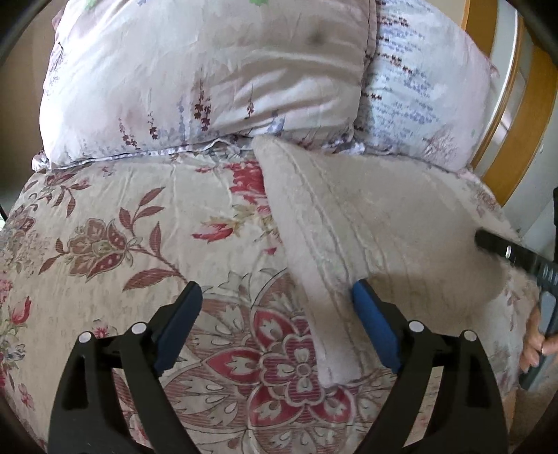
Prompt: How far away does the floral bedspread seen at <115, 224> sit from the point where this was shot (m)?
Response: Maybe 0.169 m.

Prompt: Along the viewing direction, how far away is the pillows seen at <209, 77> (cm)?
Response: The camera is 18.2 cm from the pillows seen at <209, 77>.

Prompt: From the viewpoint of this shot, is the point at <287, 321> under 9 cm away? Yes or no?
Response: No.

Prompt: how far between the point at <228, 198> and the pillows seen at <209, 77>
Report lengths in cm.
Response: It comes to 13.9 cm.

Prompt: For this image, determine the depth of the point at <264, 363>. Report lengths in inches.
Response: Its depth is about 4.6 in.

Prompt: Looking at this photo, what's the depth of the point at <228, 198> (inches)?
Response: Approximately 8.4 in.

